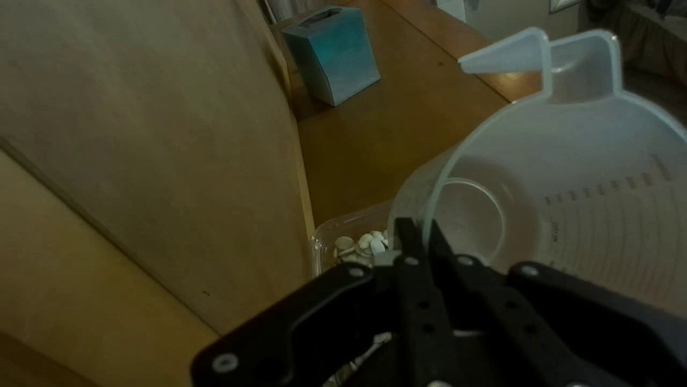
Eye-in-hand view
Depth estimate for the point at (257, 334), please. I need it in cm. 9.4cm
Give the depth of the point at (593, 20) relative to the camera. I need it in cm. 212.4cm
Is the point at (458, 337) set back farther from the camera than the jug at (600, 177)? no
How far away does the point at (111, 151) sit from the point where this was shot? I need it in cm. 15.6cm
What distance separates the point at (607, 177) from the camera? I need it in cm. 19.1cm
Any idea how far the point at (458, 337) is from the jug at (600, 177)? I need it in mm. 145mm
